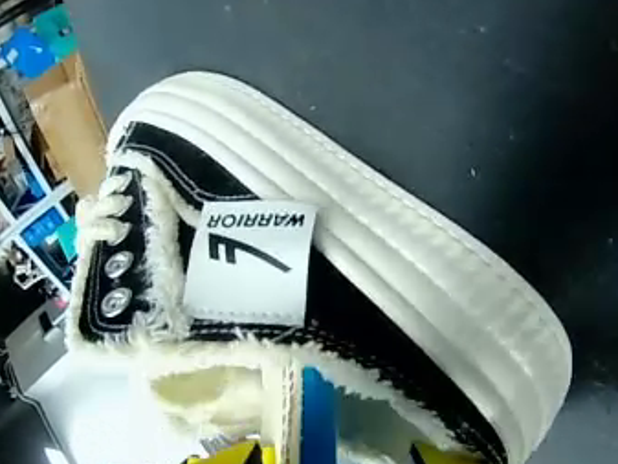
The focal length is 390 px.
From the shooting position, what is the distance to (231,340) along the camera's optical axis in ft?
0.320

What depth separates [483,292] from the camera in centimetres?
9.6

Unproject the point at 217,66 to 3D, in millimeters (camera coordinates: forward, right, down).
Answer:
(159, -41, -75)

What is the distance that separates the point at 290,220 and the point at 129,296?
5.6 cm

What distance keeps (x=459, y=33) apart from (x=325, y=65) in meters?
0.047

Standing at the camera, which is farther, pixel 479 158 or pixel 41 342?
pixel 41 342

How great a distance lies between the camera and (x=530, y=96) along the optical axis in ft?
0.216

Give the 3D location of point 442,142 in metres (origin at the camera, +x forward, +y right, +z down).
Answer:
(0.093, 0.033, -0.024)

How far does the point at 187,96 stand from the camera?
0.503 ft

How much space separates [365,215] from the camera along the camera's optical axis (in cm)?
11.3

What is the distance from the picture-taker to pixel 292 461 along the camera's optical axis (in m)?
0.095

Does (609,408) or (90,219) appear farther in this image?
(90,219)

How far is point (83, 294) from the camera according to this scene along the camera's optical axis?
11.4 centimetres

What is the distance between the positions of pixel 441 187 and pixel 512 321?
41mm

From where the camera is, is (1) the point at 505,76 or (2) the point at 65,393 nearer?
(1) the point at 505,76

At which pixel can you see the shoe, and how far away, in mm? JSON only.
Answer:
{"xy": [360, 288], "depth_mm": 101}

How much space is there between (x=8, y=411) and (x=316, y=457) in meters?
4.413

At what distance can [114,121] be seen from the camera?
0.440 metres
